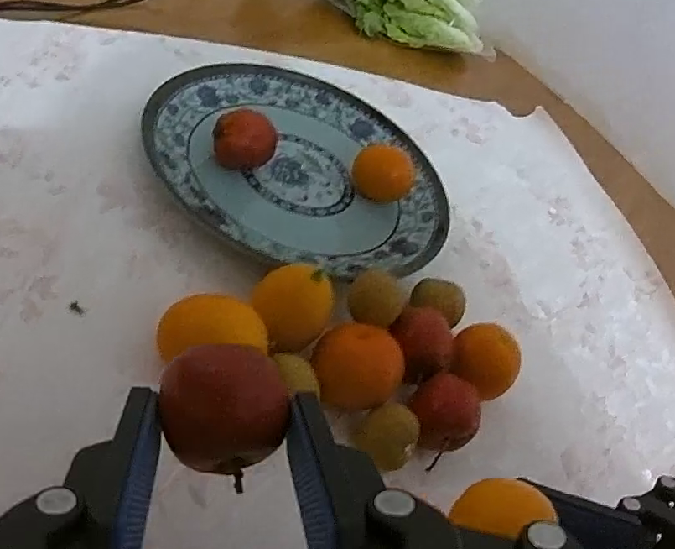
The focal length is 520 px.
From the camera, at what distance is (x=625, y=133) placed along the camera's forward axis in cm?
62.5

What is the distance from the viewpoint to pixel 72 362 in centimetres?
16.3

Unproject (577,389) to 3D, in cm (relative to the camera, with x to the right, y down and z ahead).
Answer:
(14.4, 6.5, 27.4)

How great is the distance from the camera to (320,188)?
27.7 cm

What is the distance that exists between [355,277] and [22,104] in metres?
0.20

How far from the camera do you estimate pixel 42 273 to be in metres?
0.18

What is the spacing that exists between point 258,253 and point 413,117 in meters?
0.23

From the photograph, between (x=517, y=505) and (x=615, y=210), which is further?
(x=615, y=210)

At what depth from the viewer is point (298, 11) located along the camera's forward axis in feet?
1.55

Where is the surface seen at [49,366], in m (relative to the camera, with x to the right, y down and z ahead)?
(-0.100, 0.033, 0.158)

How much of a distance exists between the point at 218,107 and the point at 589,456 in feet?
0.94

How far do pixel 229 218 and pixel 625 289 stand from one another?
314 millimetres

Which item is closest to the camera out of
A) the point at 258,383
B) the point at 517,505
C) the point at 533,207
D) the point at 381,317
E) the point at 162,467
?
the point at 258,383

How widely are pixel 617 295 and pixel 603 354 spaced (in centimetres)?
7.2

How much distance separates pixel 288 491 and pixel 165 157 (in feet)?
0.53

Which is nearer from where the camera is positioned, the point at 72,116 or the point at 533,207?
the point at 72,116

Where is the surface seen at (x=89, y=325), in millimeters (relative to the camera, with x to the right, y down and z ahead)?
(-92, 19, 175)

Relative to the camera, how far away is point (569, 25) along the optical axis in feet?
2.00

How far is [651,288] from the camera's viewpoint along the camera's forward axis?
0.39 m

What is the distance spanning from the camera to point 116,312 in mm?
183

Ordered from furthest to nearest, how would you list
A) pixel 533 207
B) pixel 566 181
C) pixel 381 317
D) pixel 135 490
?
pixel 566 181
pixel 533 207
pixel 381 317
pixel 135 490

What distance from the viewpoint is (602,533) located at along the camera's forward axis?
0.442 ft

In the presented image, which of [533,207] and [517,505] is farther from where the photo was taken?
[533,207]
